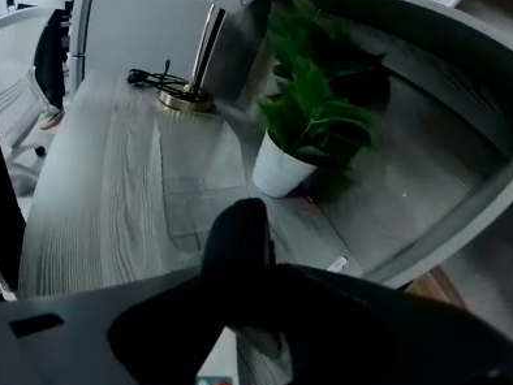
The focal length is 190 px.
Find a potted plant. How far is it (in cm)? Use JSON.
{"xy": [314, 128], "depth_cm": 26.9}
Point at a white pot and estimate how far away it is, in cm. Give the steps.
Position in the image: (276, 174)
Edges: (258, 157), (297, 185)
Size in the image = sqrt((297 - 258)^2 + (185 - 157)^2) = 48 px
Real size ≈ 8.2 cm
Depth = focal length * real size / size in the image = 190 * 8.2 / 48 = 32.5 cm
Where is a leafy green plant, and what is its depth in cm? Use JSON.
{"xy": [300, 33], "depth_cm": 26.8}
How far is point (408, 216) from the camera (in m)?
0.254
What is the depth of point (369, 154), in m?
0.308
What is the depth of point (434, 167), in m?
0.223
